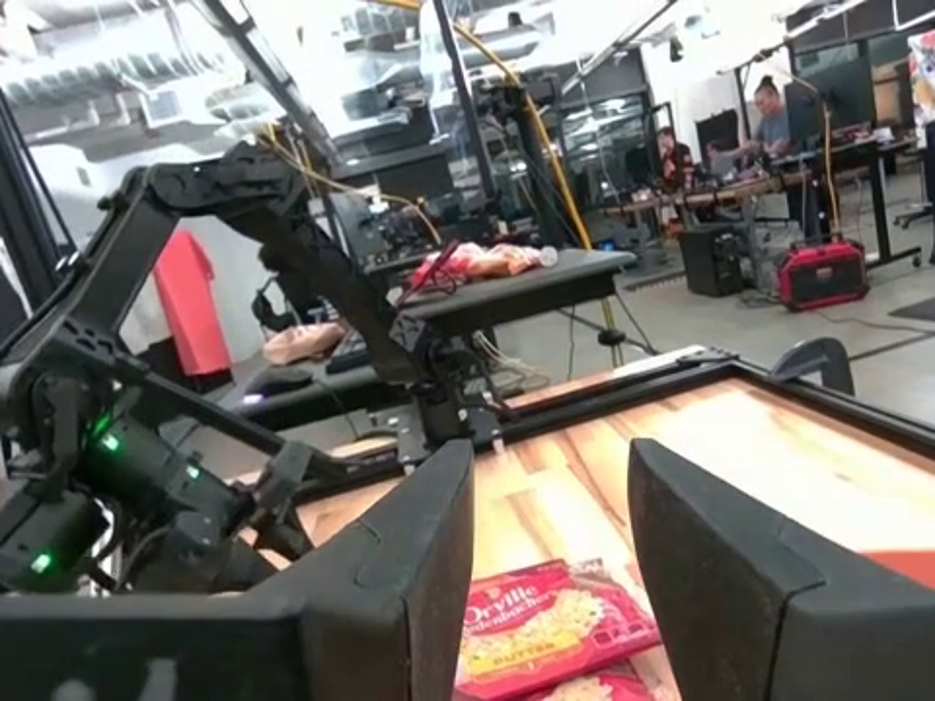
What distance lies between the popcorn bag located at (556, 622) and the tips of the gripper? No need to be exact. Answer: The fingertips are 310 millimetres from the popcorn bag located at (556, 622).
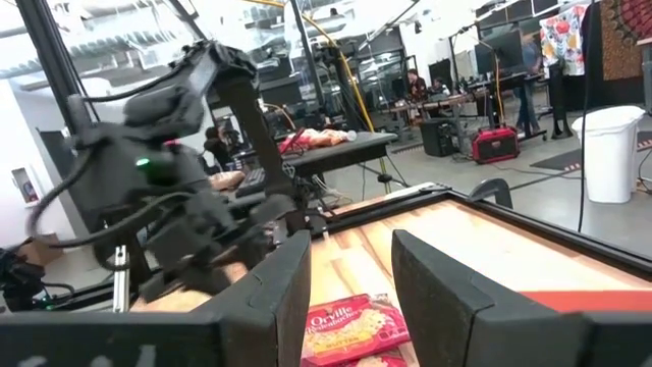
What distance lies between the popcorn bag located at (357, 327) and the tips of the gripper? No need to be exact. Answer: The fingertips are 307 millimetres from the popcorn bag located at (357, 327).
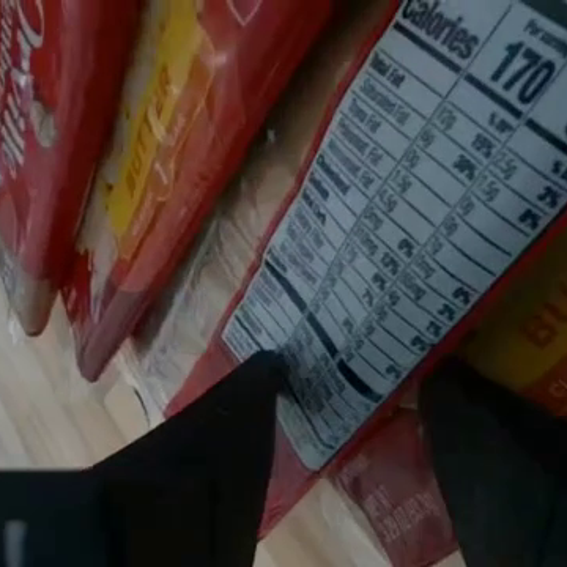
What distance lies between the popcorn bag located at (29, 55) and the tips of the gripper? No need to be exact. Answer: The fingertips are 111 millimetres from the popcorn bag located at (29, 55).
